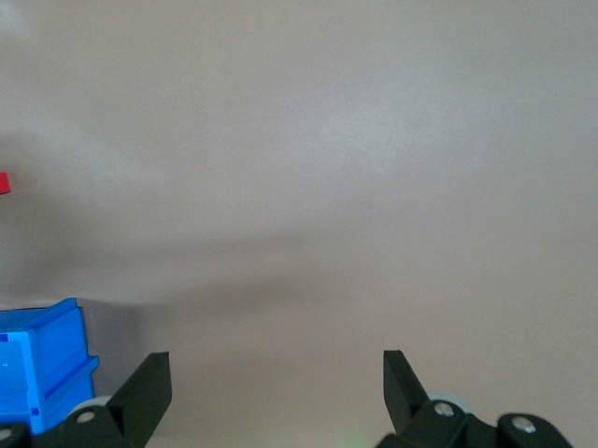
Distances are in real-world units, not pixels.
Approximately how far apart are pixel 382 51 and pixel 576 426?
76.3cm

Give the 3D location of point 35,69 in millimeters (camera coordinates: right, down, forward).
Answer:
(-454, -266, 611)

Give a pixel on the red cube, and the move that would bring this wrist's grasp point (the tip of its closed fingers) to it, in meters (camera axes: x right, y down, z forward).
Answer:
(4,184), offset (-0.511, -0.132, 0.465)

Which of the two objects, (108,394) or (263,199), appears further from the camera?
(108,394)

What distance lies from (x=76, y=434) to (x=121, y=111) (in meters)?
0.629

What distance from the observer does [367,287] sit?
645 mm

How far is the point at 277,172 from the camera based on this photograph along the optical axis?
0.622 meters

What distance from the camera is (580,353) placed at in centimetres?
64.8

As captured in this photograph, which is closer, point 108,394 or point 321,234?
point 321,234

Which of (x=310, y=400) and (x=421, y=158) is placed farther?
(x=310, y=400)

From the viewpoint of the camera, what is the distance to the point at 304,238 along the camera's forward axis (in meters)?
0.636

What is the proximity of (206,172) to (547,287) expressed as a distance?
24.93 inches

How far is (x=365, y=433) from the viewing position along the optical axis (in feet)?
2.247

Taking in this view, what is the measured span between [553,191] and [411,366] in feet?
1.290

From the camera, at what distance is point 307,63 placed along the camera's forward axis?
59.5cm

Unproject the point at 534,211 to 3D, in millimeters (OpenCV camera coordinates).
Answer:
(401, -24, 616)

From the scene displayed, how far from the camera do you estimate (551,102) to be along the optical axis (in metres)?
0.590

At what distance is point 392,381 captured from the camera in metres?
0.135
